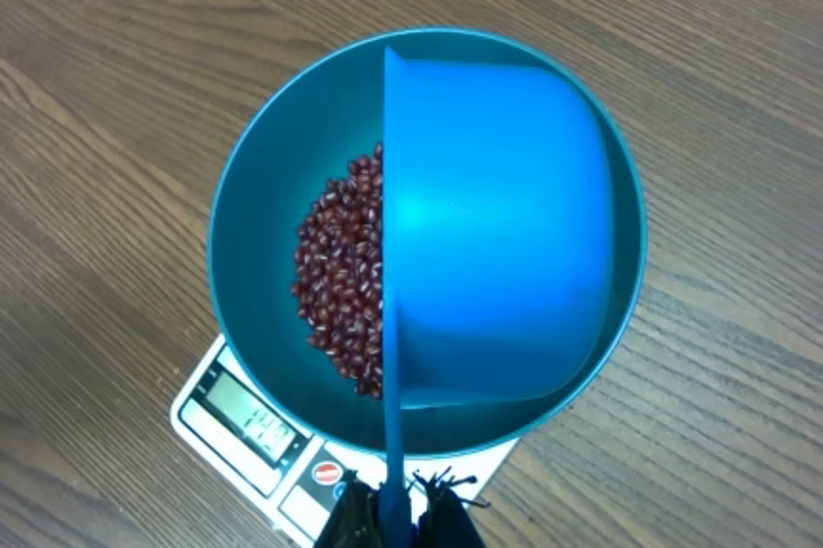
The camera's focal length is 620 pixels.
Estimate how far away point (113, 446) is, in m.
0.345
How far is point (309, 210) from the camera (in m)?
0.298
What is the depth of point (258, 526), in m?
0.325
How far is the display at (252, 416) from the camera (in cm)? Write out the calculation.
Real size ≈ 5.1 cm
Opposite edges: (217, 381), (284, 448)
Size in the image = √((284 - 217)² + (448 - 381)²) = 95 px
Distance = focal length · real size / size in the image = 620 · 5.1 / 95 = 33.3 cm
